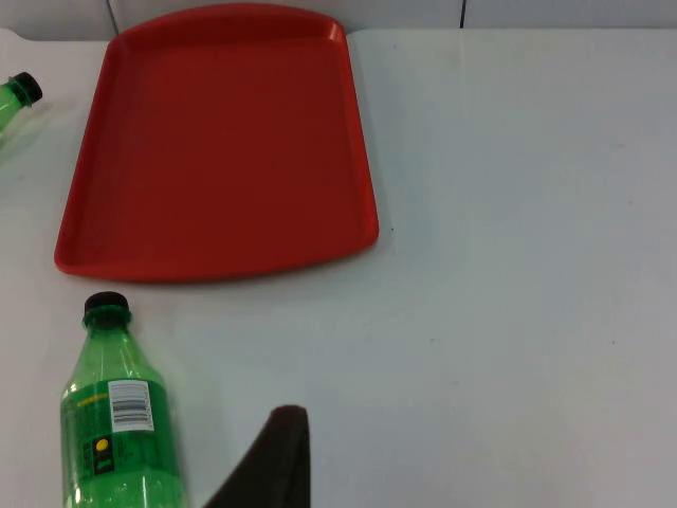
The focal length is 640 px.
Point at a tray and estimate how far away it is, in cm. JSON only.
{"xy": [217, 139], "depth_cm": 61.6}
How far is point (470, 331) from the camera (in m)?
0.465
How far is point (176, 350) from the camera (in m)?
0.464
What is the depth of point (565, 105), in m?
0.632
